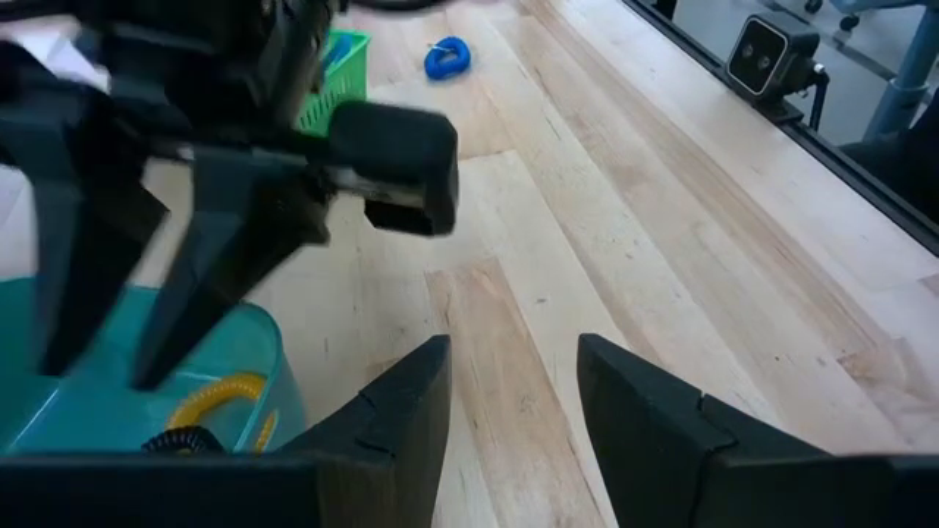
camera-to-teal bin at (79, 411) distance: 225 mm
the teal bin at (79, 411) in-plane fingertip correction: 199 mm to the left and 86 mm down
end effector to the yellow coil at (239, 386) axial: 92 mm
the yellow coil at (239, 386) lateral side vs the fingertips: left
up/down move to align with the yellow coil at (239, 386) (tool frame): 72 mm down
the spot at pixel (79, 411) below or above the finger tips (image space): below
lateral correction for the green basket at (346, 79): left
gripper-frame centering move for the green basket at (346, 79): 101 mm to the left and 67 mm up
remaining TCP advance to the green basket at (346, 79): 264 mm
